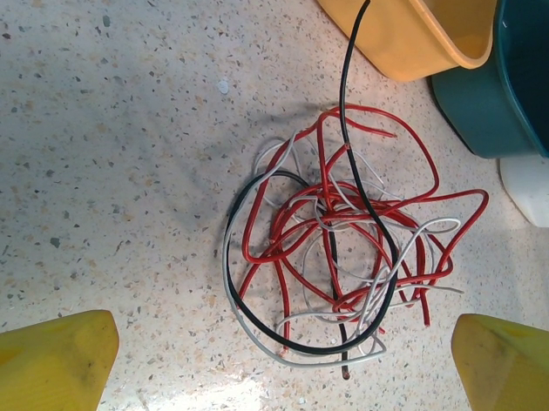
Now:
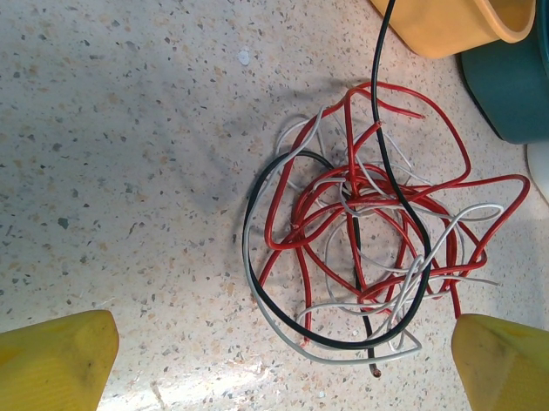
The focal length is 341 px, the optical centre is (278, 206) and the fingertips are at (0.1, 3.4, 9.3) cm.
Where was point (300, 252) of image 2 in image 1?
[278, 265]
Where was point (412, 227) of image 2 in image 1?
[386, 240]
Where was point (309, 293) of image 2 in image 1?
[287, 304]
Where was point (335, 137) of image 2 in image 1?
[310, 157]
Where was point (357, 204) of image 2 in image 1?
[332, 219]
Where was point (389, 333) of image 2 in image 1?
[357, 338]
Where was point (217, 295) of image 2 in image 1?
[199, 307]
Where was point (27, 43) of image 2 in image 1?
[24, 81]
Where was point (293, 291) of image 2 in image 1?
[272, 302]
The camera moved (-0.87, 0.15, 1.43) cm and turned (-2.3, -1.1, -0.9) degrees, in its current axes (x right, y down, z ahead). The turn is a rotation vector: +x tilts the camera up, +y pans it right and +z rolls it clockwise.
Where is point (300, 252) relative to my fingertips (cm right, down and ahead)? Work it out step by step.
Same point in image 1: (278, 265)
Lens distortion: small
Corrected for the turn = (278, 265) rotated by (2.3, 1.1, 0.9) degrees = (284, 251)
Shift in x = 284 - 300 = -16 px
Pixels from centre = 284 - 278 = 6 px
Depth = (focal length * move right - pixels from centre * move ahead) / shift = (341 * (-0.87) - 6 * 1.43) / (-16) = (-296.67 - 8.58) / (-16) = -305.25 / (-16) = 19.1 cm
Right of the camera = (x - centre x) * depth / focal length = (300 - 278) * 19.1 / 341 = 1.2 cm
Down from the camera = (y - centre y) * depth / focal length = (252 - 206) * 19.1 / 341 = 2.6 cm
Offset = (right, down, depth) - fingertips = (1.2, 2.6, 19.1) - (0.1, 3.4, 9.3) = (1.1, -0.8, 9.8) cm
Between the fingers? no
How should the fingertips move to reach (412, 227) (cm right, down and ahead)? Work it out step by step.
Same point in image 1: (386, 240)
Lens distortion: small
Corrected for the turn = (386, 240) rotated by (2.3, 1.1, 0.9) degrees = (392, 228)
Shift in x = 392 - 412 = -20 px
Pixels from centre = 392 - 278 = 114 px
Depth = (focal length * move right - pixels from centre * move ahead) / shift = (341 * (-0.87) - 114 * 1.43) / (-20) = (-296.67 - 163.02) / (-20) = -459.69 / (-20) = 23.0 cm
Right of the camera = (x - centre x) * depth / focal length = (412 - 278) * 23.0 / 341 = 9.0 cm
Down from the camera = (y - centre y) * depth / focal length = (227 - 206) * 23.0 / 341 = 1.4 cm
Offset = (right, down, depth) - fingertips = (9.0, 1.4, 23.0) - (0.1, 3.4, 9.3) = (8.9, -2.0, 13.7) cm
Between the fingers? no
